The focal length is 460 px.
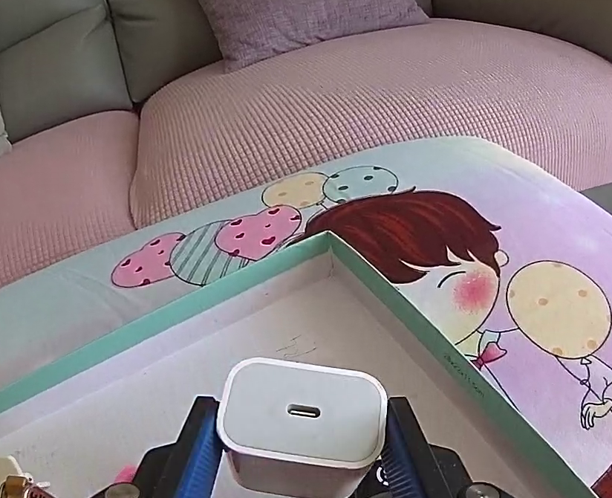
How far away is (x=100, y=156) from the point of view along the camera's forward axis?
0.594 m

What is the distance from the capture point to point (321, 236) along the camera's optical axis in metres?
0.255

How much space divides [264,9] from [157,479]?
78.7cm

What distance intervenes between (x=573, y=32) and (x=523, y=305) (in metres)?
0.691

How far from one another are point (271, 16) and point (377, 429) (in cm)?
76.1

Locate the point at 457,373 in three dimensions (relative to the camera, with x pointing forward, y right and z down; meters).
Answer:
(0.183, 0.065, 0.052)

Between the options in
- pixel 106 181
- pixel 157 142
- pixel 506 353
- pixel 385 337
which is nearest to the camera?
pixel 506 353

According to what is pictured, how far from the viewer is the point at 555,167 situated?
52.1 cm

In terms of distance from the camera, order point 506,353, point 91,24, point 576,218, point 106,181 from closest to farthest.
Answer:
point 506,353
point 576,218
point 106,181
point 91,24

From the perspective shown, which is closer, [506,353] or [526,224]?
[506,353]

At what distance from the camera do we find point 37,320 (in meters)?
0.296

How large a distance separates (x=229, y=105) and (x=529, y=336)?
47.0 cm

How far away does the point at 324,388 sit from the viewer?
114 millimetres

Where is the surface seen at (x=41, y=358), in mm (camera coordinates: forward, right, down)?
(263, -177, 70)

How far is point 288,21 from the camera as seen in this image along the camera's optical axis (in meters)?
0.725

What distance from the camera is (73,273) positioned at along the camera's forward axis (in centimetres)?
33.5

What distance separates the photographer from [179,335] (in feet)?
0.790

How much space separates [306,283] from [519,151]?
1.208 ft

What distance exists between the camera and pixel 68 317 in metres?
0.291

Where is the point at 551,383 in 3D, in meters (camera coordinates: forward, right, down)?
(0.182, 0.113, 0.059)

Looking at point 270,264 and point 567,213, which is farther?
point 567,213

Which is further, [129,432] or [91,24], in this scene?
[91,24]

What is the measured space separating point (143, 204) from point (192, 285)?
22.5cm
